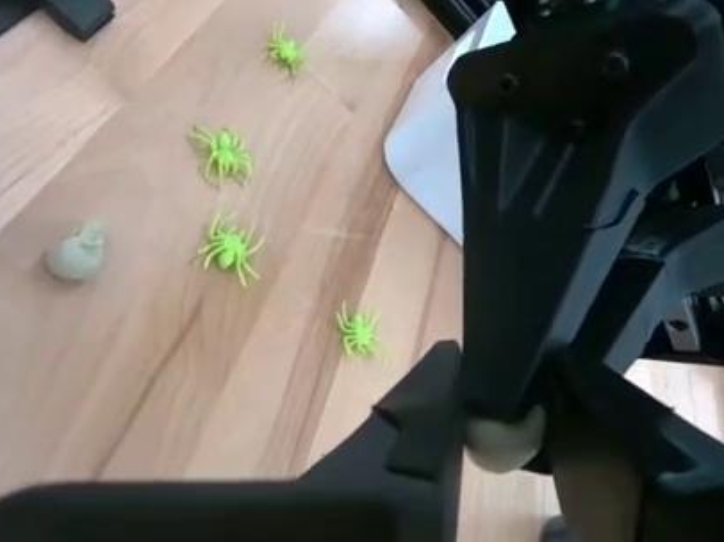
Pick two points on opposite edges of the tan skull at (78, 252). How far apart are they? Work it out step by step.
True span ≈ 1.5 cm
Edges: (68, 237), (95, 275)
Span in the image = sqrt((95 - 68)^2 + (275 - 237)^2) = 47 px
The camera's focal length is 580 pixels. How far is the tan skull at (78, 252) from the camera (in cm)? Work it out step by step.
Distance from the camera = focal length * true span / span in the image = 580 * 1.5 / 47 = 18.5 cm
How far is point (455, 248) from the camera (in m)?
0.38
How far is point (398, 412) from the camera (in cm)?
7.6
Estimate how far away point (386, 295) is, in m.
0.32
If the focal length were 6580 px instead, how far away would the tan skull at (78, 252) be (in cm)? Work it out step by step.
Distance from the camera = focal length * true span / span in the image = 6580 * 1.5 / 47 = 210.0 cm
